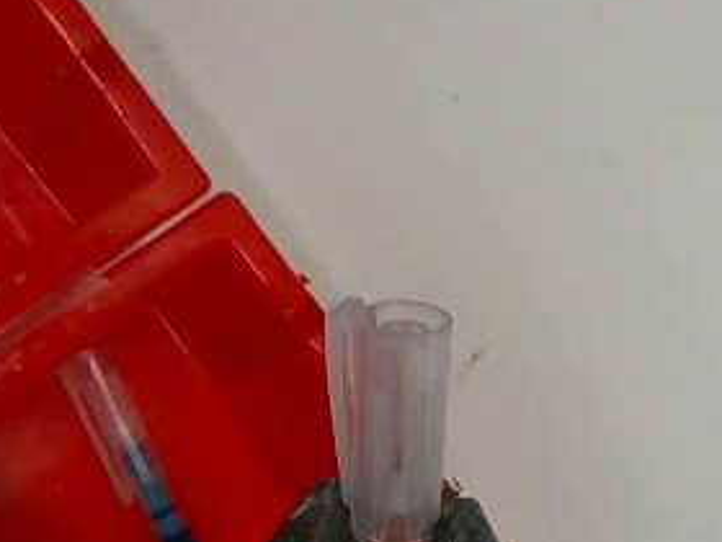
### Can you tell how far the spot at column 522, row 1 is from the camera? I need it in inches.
Roughly 15.1 in

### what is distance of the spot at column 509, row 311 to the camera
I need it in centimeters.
Roughly 35.6 cm

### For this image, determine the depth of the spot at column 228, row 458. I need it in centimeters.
Roughly 29.9 cm

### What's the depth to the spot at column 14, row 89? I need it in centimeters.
Roughly 26.6 cm

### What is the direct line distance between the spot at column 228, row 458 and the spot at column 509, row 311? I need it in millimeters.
Roughly 115 mm

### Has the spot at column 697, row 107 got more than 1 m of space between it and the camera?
No

